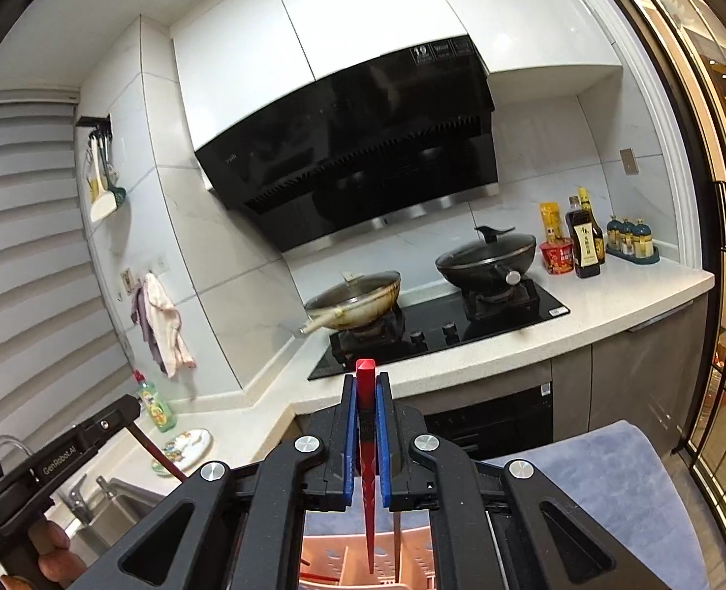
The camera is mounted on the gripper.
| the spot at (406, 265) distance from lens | 47.2 inches |
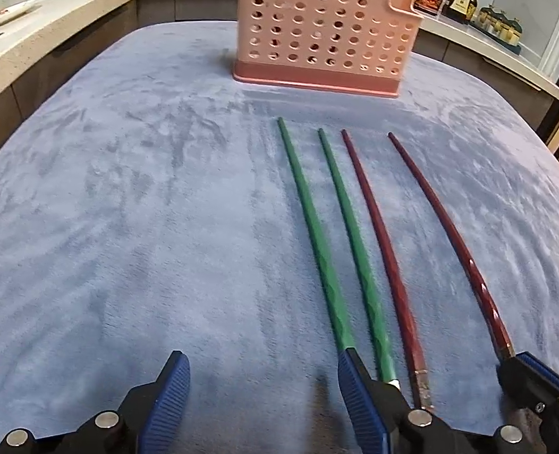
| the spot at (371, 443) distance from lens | 2.8 inches |
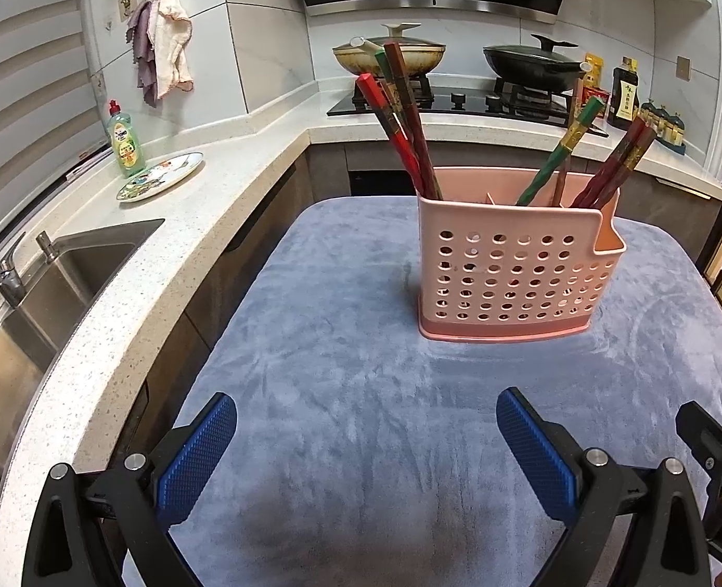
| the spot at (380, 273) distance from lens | 14.5 inches |
